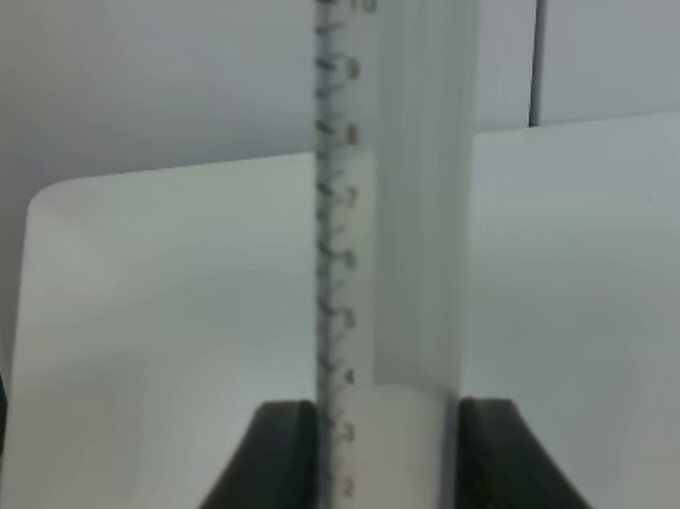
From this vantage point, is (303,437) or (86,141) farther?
(86,141)

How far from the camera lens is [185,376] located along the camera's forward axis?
497 mm

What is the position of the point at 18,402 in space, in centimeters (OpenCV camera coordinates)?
(-14.3, 6.6, 48.4)

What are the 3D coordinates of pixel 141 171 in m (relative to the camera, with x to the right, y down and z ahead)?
(-0.125, -0.053, 0.675)

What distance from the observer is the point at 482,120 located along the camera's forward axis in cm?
69.7

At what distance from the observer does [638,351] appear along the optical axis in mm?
506

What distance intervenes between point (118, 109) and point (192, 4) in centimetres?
8.1

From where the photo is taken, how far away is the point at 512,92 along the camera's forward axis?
69.1cm

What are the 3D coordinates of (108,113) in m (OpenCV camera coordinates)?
(-0.140, -0.086, 0.647)

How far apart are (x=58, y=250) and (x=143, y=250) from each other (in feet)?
0.149

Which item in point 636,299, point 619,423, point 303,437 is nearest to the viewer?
point 303,437

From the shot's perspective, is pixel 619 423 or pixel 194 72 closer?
pixel 619 423

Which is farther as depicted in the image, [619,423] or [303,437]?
[619,423]

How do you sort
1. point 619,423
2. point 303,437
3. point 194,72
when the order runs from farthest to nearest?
point 194,72 → point 619,423 → point 303,437

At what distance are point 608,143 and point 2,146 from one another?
376mm

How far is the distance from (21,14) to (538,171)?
0.315 m

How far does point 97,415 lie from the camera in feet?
1.565

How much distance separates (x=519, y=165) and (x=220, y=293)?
0.705ft

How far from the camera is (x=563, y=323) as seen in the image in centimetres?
52.5

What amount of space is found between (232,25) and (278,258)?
150mm

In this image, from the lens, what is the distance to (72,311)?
54.0cm

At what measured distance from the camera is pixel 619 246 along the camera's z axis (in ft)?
1.905

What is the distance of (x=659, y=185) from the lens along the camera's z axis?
0.635m
